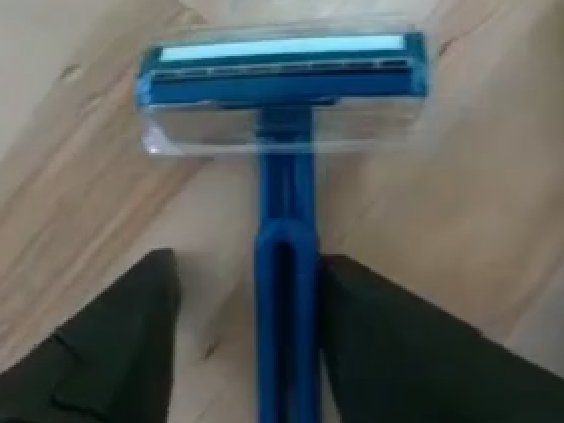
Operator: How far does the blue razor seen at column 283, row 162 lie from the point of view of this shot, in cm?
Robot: Looks like 8.2 cm.
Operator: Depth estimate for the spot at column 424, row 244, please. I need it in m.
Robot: It's 0.089 m away.
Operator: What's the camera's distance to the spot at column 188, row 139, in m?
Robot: Its depth is about 0.080 m.
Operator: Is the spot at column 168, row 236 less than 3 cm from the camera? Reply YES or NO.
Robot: NO
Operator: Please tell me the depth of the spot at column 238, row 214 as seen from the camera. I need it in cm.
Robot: It's about 8.4 cm away.
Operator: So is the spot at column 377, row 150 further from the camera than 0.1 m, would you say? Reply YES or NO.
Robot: NO
